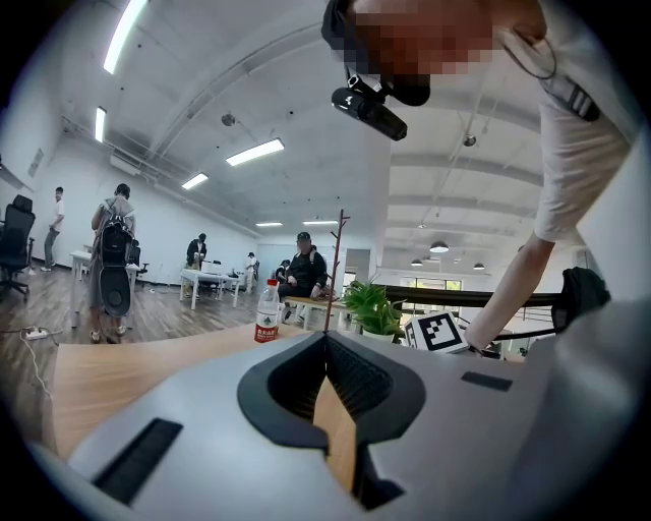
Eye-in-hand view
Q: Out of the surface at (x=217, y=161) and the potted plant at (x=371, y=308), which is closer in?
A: The potted plant at (x=371, y=308).
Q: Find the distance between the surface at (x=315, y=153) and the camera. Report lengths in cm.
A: 315.3 cm.
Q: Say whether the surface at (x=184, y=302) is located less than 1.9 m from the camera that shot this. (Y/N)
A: N.
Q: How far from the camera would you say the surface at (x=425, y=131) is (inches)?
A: 82.1 in.
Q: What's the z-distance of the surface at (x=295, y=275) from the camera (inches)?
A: 81.7 in.
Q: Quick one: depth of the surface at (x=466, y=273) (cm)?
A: 568.0 cm.
